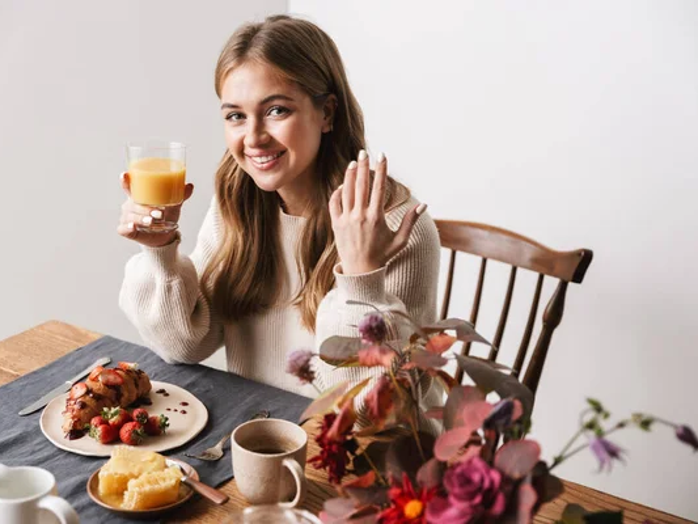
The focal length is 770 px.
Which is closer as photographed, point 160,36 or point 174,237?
point 174,237

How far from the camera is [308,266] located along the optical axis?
162cm

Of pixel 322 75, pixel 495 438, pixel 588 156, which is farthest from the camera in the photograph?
pixel 588 156

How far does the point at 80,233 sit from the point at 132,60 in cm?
64

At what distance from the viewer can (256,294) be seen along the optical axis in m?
1.64

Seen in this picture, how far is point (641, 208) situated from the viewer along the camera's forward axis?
6.96 feet

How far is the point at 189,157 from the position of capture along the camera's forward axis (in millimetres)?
2880

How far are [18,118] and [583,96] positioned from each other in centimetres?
177

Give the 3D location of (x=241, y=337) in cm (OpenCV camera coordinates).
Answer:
(-24, 17, 169)

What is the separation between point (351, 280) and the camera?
1259mm

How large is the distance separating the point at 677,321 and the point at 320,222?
1.11 m

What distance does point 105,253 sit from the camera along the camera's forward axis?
280 centimetres

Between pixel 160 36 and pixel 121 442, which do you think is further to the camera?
pixel 160 36

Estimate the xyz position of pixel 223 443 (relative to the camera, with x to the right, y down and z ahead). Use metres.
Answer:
(-0.19, 0.28, 1.17)

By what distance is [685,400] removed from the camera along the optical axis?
216cm

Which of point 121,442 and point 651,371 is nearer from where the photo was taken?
point 121,442

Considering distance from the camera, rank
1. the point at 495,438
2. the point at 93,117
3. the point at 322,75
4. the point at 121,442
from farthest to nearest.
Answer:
the point at 93,117 > the point at 322,75 > the point at 121,442 > the point at 495,438

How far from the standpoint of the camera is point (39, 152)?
2576 mm

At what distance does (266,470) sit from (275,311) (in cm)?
70

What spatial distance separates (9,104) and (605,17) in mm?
1841

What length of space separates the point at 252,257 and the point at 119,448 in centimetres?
66

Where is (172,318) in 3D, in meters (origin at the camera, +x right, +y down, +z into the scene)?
(-0.35, 0.11, 1.53)

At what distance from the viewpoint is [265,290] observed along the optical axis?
65.5 inches
